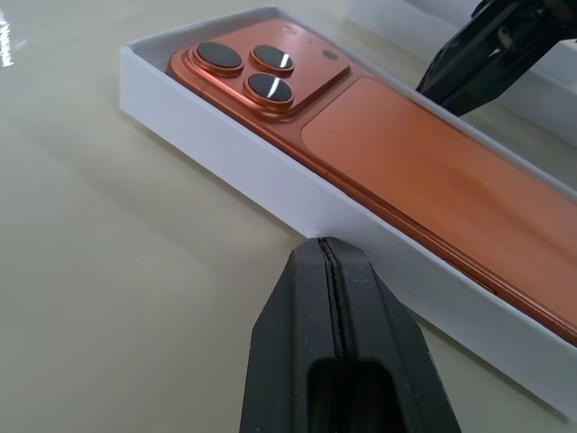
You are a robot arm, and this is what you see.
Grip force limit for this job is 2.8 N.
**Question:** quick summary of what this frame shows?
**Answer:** An orange smartphone lies back-up in an open white box on a pale, glossy surface, with dark gripper parts near the box.

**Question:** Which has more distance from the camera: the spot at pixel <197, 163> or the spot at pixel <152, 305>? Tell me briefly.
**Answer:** The spot at pixel <197, 163> is further.

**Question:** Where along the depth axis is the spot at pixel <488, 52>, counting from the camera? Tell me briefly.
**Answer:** Close to 154mm.

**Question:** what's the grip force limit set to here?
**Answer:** The grip force limit is 2.8 N.

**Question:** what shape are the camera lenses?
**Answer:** They're round.

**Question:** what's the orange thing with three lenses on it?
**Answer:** A smartphone

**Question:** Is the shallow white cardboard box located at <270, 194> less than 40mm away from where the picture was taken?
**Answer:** no

